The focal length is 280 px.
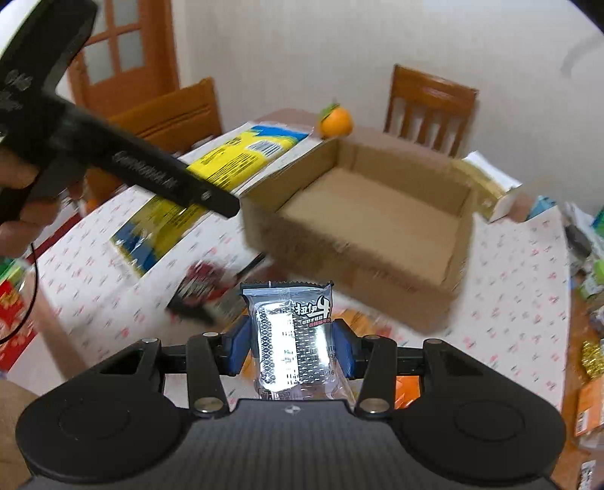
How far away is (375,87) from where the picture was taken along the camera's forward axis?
1.113 metres

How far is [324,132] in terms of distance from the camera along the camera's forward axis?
0.585m

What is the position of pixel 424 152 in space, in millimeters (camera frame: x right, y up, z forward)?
(319, 257, 593)

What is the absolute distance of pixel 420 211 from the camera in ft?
1.350

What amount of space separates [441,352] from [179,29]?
2242 millimetres

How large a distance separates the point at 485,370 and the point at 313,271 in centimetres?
25.1

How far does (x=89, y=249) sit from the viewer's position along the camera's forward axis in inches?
14.00

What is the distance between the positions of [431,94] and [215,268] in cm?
115.8

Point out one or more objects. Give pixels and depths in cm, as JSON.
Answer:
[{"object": "dark red snack", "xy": [204, 286], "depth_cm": 30.0}, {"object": "box", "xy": [377, 210], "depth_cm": 40.4}]

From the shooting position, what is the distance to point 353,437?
0.046 meters

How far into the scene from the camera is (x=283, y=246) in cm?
31.3

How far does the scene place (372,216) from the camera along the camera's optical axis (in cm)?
39.4

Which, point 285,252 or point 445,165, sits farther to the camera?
point 445,165

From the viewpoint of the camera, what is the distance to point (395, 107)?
3.539 ft

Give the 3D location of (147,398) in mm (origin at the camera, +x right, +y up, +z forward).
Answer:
(-34, -33, 53)

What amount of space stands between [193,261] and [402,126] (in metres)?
1.156

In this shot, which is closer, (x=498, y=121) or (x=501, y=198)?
(x=501, y=198)

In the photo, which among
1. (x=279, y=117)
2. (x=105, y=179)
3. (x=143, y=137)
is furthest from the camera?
(x=279, y=117)
